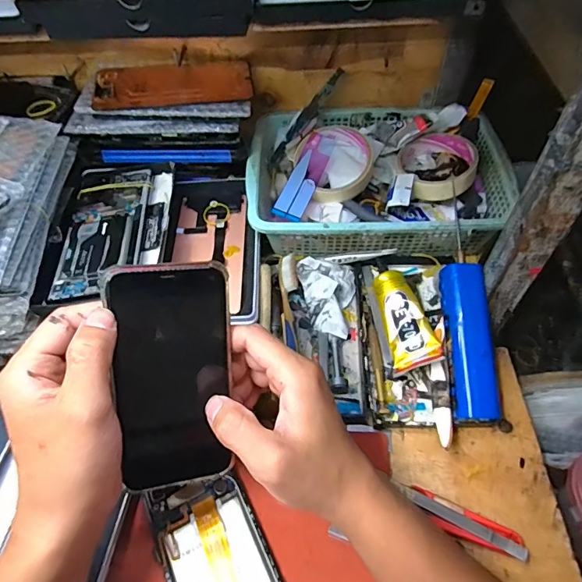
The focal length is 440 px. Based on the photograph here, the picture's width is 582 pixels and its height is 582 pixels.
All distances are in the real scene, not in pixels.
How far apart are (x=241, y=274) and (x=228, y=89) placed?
0.193m

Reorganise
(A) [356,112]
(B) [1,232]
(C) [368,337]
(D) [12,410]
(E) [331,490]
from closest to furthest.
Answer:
(D) [12,410]
(E) [331,490]
(B) [1,232]
(C) [368,337]
(A) [356,112]

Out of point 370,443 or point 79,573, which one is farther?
point 370,443

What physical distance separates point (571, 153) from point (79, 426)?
12.41 inches

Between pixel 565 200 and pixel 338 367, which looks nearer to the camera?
pixel 565 200

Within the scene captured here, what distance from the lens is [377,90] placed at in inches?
19.78

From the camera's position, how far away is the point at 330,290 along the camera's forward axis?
43.7 cm

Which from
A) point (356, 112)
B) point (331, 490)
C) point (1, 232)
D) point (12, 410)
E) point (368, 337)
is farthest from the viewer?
point (356, 112)

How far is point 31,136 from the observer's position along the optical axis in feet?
1.326

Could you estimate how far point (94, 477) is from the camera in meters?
0.233

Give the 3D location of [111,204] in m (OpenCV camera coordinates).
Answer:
(-0.179, -0.087, 0.437)

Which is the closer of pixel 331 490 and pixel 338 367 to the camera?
pixel 331 490

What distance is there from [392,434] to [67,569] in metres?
0.251

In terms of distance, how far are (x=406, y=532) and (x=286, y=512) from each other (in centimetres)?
10.8

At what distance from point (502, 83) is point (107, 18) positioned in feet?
1.331

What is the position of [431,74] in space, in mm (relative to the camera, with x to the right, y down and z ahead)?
(156, -241, 488)

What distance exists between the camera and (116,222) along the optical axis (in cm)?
42.1

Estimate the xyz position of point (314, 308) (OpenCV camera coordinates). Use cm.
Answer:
(2.3, 1.7, 43.4)

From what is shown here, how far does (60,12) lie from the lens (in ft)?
1.190

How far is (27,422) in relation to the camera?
0.762 feet

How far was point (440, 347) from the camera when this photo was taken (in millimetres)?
392

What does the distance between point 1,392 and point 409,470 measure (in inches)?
11.62

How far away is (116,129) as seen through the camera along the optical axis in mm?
442
